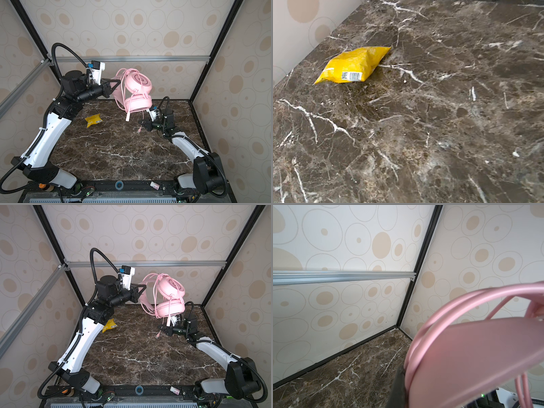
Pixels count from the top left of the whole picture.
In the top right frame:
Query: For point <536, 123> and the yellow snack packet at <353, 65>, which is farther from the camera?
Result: yellow snack packet at <353, 65>
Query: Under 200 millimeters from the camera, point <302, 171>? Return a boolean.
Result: False
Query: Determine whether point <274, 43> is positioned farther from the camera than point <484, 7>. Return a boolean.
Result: True
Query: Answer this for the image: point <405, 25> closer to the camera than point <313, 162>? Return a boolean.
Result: False
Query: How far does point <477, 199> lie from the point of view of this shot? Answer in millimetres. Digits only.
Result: 320
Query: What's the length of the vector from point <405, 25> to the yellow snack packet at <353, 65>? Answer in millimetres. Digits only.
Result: 188
